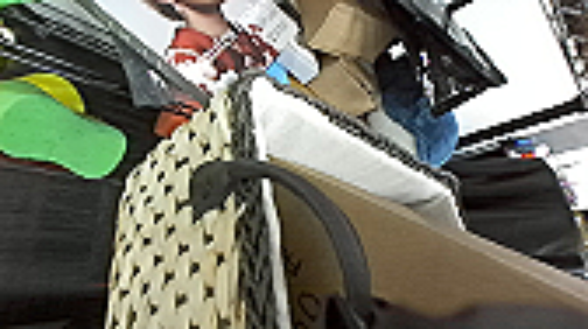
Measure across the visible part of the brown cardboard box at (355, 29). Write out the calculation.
Physical size ~ 15.3 cm
Edge pixels: (302, 20), (392, 36)
Apparent size = sqrt((392 - 302)**2 + (36 - 20)**2) = 91 px
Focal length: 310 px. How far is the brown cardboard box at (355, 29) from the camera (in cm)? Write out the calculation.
Distance = focal length * physical size / apparent size = 310 * 15.3 / 91 = 52.1 cm
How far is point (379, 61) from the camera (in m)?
0.678
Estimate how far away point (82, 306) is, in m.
0.772
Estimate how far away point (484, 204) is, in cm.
135.6
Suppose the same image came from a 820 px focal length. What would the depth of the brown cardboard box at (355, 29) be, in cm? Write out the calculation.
Distance = focal length * physical size / apparent size = 820 * 15.3 / 91 = 137.9 cm
